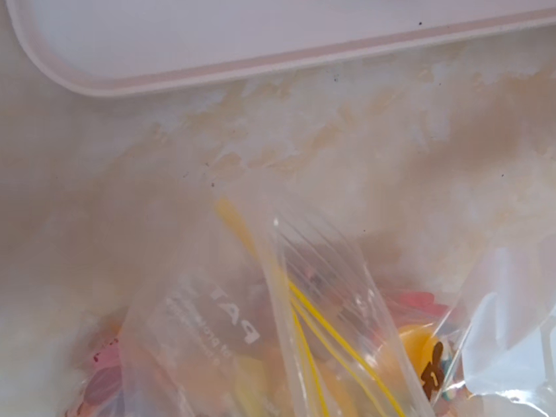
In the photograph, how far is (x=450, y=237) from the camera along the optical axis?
23.0 cm

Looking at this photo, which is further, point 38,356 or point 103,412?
point 38,356

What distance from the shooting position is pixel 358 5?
23.1 cm

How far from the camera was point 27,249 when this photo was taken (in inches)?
8.44

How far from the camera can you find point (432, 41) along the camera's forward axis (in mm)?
222

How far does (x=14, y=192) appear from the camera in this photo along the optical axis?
21.6 cm

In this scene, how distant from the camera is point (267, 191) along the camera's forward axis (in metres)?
0.22

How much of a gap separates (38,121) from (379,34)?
16.6cm

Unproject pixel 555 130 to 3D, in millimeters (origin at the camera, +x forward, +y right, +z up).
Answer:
(238, 153, 39)

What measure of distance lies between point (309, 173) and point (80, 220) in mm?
110

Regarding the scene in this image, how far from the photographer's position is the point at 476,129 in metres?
0.23

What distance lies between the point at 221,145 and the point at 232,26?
0.05 meters

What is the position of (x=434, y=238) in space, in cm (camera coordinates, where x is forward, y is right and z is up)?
(22.9, 8.4, -1.6)

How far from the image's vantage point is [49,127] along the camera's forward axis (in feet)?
0.71

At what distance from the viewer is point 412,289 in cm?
22.7

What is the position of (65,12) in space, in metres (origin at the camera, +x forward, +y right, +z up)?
(0.220, -0.093, 0.079)

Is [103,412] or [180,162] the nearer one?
[103,412]

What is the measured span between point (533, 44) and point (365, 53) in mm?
99

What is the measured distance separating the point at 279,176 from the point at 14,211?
4.80 inches

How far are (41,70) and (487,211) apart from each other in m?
0.22

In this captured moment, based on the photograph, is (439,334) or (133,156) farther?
(133,156)
